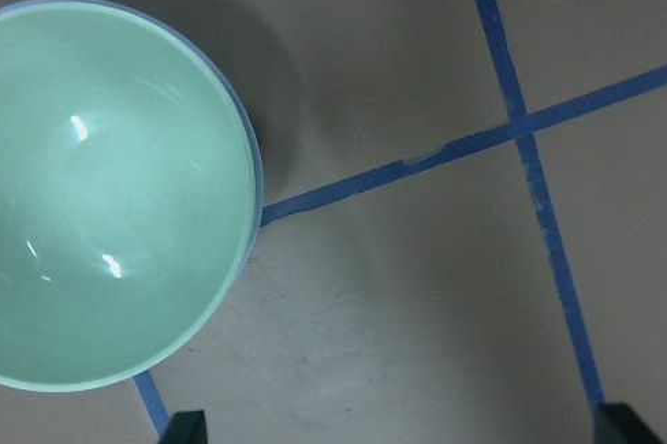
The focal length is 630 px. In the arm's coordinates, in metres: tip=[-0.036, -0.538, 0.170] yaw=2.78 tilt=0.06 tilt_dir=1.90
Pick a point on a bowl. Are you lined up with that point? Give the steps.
Bowl: at (84, 161)
Going straight down, the gripper lands at: (358, 246)
Error right in the image: about -0.138 m
Error up in the image: about 0.051 m
Image right, in the arm's axes = (cos(yaw), sin(yaw)) = (cos(2.78), sin(2.78)) = (-0.935, 0.354)
Image up, in the arm's axes = (-sin(yaw), cos(yaw)) = (-0.354, -0.935)
Move = error right * image right + error up * image up = -0.138 * (-0.935, 0.354) + 0.051 * (-0.354, -0.935) = (0.111, -0.097) m
Goal = tip + move = (-0.036, -0.538) + (0.111, -0.097) = (0.075, -0.635) m
Length of the move = sqrt(0.111^2 + (-0.097)^2) = 0.147 m
Lined up (within 0.02 m)? 0.147 >= 0.02, so no
